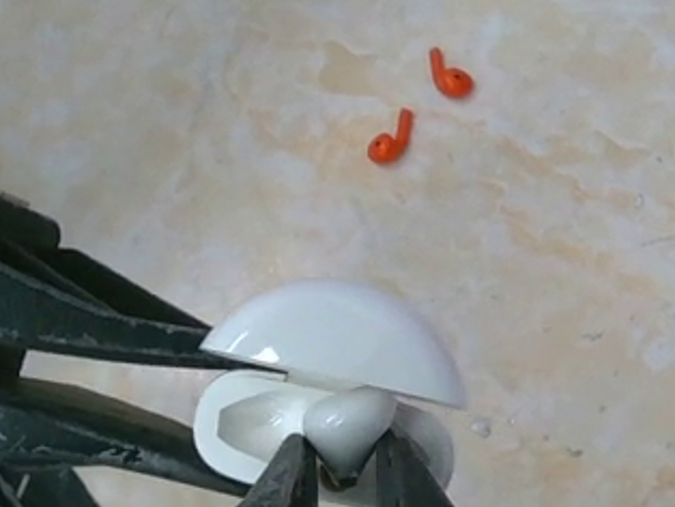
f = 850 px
### in the picture how much farther away the spot at pixel <48, 76> is than the white earbud @ <342, 426>
[1] 293 cm
[2] 147 cm
[3] 37 cm
[4] 74 cm
[3] 37 cm

### Distance of the spot at pixel <553, 415> from the lens?
[1] 88 cm
[2] 37 cm
[3] 135 cm
[4] 57 cm
[2] 37 cm

### Estimate how far from the lens the spot at pixel <250, 106> is.
[1] 12 cm
[2] 23 cm
[3] 46 cm
[3] 46 cm

### Tell me the distance from the camera to the spot at pixel <559, 117>.
[1] 19 cm
[2] 42 cm
[3] 28 cm
[2] 42 cm

### Estimate the camera's range to the spot at pixel <648, 456>.
[1] 36 cm
[2] 58 cm
[1] 36 cm

